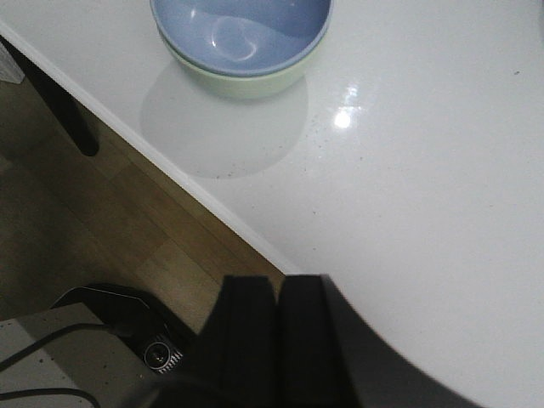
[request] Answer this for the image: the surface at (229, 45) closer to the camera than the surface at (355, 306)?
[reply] no
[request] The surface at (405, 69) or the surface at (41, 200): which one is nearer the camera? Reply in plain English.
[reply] Between the surface at (405, 69) and the surface at (41, 200), the lens is nearest to the surface at (405, 69).
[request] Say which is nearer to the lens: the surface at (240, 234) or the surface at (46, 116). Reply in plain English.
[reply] Between the surface at (240, 234) and the surface at (46, 116), the one that comes first in depth is the surface at (240, 234).
